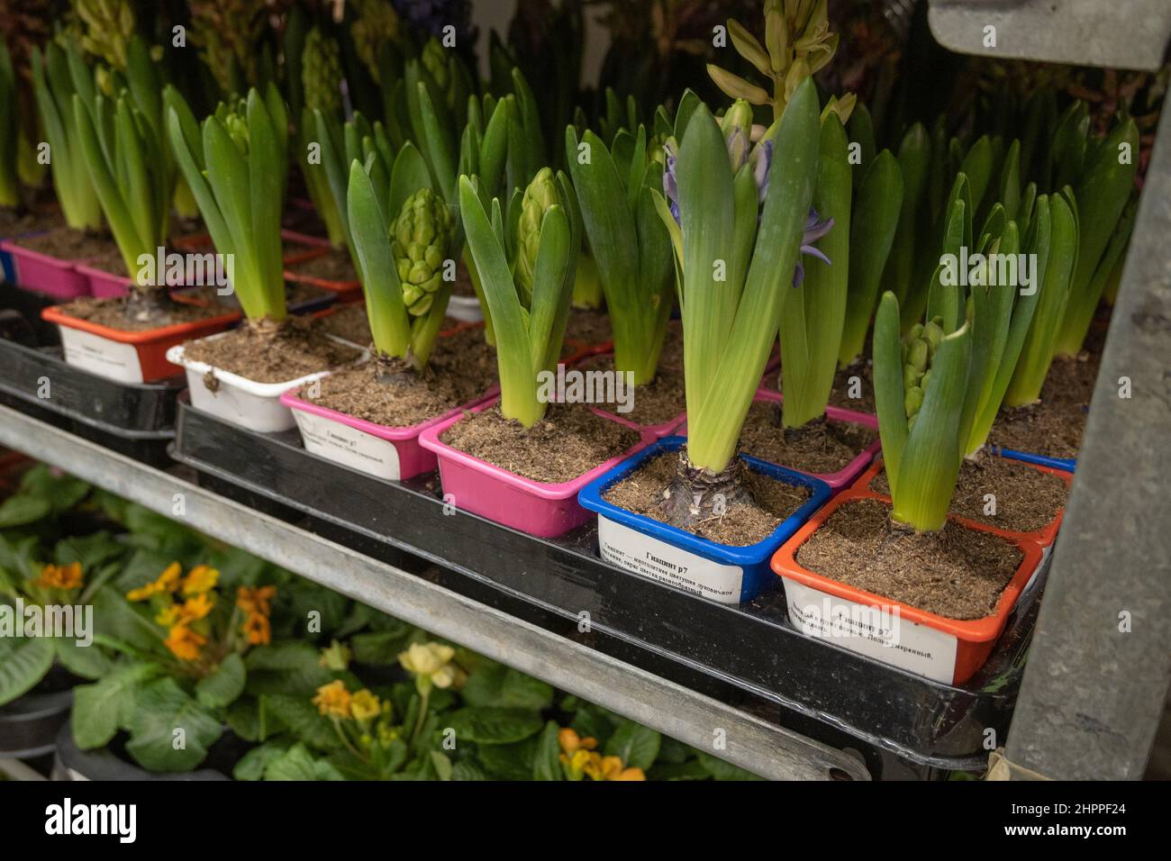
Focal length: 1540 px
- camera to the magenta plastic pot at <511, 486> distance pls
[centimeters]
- 60.3 cm
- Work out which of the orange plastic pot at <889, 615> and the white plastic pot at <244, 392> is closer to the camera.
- the orange plastic pot
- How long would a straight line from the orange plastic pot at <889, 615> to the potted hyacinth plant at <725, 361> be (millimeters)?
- 110 mm
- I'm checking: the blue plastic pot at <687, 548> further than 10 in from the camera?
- yes
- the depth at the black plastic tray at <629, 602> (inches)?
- 22.9 in
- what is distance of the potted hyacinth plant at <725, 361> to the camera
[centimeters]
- 56.4 cm
